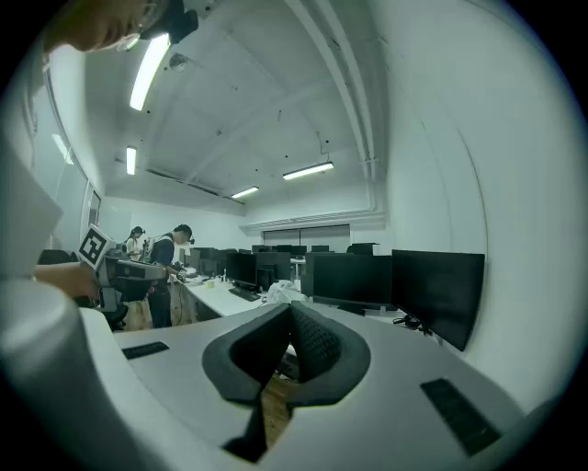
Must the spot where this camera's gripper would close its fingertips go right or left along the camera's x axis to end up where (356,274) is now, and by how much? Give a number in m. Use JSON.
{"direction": "right", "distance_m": 0.427}

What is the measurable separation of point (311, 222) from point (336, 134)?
2.518 m

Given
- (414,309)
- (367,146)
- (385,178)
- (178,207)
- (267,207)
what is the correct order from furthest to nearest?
(267,207) → (178,207) → (385,178) → (367,146) → (414,309)

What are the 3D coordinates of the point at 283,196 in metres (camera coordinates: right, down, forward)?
(-0.353, -1.294, 4.722)

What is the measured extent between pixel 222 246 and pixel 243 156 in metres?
3.328

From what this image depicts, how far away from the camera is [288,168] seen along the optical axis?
370.9 cm

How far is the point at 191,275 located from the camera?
6.599ft

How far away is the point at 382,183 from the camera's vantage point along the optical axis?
3.127m

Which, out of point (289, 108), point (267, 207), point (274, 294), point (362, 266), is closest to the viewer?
point (362, 266)

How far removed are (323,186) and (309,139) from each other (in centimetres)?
157.1

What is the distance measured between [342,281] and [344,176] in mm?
3517

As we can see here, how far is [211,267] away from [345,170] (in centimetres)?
396.5

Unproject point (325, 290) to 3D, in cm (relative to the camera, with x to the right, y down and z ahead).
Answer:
(23.4, 41.2, 95.8)

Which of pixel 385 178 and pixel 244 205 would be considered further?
pixel 244 205

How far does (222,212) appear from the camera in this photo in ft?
16.686

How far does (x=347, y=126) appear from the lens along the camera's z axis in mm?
2135

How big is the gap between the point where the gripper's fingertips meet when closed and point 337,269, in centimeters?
90.7

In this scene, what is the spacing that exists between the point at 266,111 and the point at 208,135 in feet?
4.791

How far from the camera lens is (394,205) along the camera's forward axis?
2243 millimetres

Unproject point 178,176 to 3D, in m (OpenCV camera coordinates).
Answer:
(-3.756, -1.881, 3.594)

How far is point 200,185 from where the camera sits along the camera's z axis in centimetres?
414.9

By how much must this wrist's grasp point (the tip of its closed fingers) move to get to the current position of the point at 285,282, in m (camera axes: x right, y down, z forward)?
(-0.062, 0.355, 1.008)

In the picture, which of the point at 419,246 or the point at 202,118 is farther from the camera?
the point at 202,118

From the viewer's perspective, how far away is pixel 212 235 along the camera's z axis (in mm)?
4612

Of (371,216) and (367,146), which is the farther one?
(371,216)

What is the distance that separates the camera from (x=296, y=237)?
492.9 cm

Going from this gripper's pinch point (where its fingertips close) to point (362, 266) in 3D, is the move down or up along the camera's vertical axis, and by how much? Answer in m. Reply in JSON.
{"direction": "down", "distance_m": 0.161}
